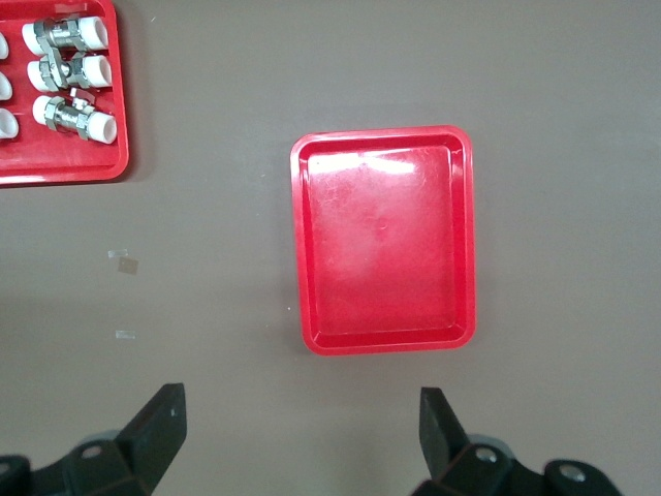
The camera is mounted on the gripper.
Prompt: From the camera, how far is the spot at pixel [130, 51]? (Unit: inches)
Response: Around 23.4 inches.

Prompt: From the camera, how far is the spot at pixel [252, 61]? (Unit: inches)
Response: Around 23.4 inches.

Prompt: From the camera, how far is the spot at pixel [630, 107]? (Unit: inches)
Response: Around 23.5 inches.

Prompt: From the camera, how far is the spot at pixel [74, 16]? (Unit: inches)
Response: Around 22.2 inches.

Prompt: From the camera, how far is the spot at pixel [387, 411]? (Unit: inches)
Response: Around 25.7 inches.

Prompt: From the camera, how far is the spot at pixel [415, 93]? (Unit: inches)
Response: Around 23.5 inches.

